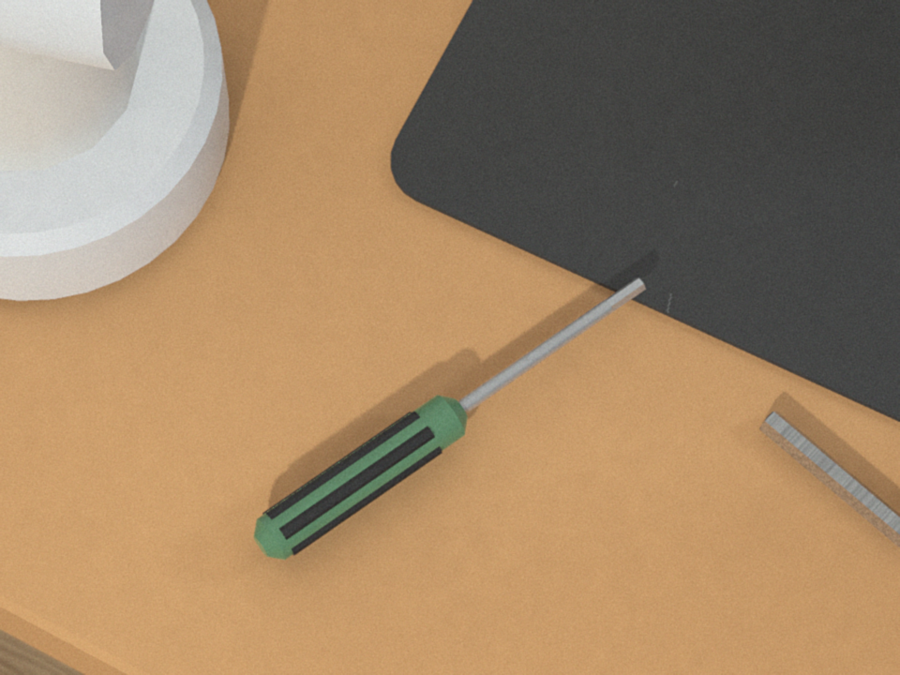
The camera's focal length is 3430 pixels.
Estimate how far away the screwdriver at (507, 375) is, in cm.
81.9
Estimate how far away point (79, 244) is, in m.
0.796
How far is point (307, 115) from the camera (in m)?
0.843
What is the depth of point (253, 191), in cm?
83.5
